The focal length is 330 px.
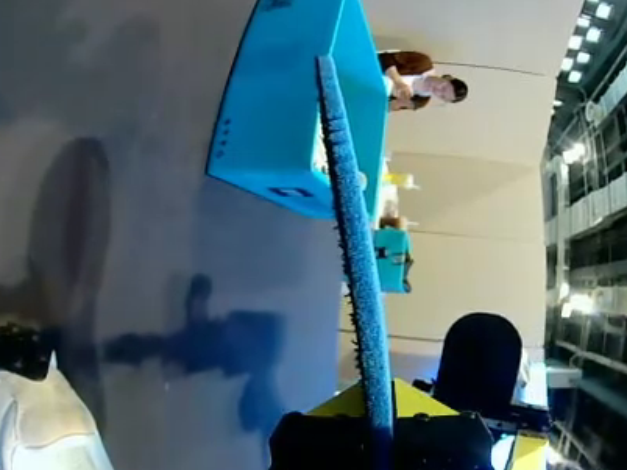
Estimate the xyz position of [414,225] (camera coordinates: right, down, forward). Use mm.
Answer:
(760, -75, 2429)

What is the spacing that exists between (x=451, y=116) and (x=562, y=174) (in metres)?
5.064

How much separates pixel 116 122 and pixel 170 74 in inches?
3.43

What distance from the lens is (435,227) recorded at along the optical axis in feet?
7.765

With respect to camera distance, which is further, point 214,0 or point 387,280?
point 387,280

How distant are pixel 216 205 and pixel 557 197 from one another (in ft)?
23.112

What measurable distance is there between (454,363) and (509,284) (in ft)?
7.223

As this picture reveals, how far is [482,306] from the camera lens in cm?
204.6

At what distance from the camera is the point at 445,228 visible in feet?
7.673

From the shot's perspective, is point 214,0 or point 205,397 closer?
point 214,0

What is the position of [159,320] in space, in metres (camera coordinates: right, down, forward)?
(-0.171, 0.088, 0.324)

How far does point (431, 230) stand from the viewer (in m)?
2.373

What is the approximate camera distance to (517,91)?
1.911 metres

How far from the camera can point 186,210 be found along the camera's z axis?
0.361m

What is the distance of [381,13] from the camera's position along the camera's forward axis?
1.795 metres

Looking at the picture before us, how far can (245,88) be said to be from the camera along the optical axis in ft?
1.252

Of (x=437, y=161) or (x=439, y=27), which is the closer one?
(x=439, y=27)

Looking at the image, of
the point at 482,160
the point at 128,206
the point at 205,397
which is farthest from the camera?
the point at 482,160

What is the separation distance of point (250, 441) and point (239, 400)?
9.5 centimetres

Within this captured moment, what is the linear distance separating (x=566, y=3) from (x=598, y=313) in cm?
523.0

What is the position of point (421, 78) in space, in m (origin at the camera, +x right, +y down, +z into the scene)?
(0.670, -1.055, 1.942)

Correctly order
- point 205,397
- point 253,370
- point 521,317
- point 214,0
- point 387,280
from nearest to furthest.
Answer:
point 214,0
point 205,397
point 253,370
point 387,280
point 521,317

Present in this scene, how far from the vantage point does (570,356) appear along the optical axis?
451.0 cm
